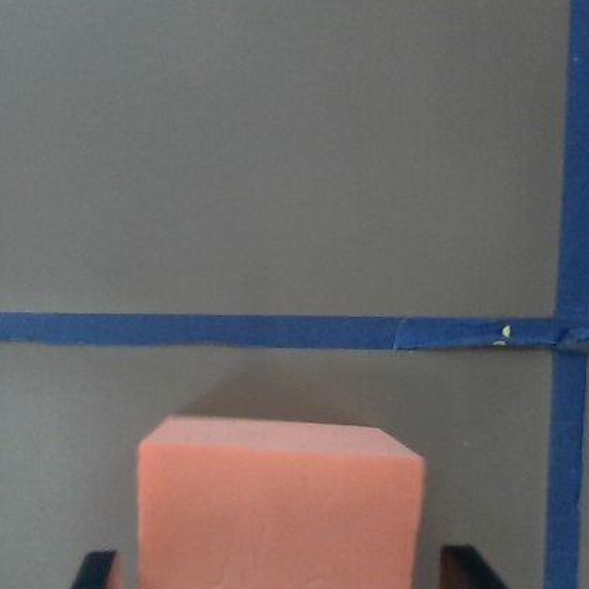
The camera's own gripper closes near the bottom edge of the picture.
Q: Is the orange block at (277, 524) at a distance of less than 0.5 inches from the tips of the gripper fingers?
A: no
